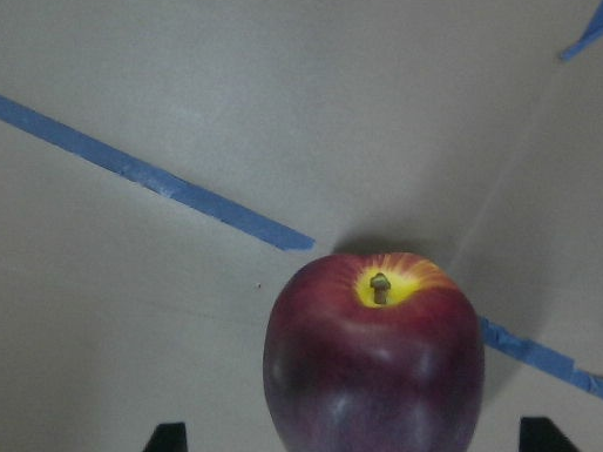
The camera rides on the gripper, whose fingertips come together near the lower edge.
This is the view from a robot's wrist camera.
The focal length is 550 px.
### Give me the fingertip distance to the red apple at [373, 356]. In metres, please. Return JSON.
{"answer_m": 0.024}

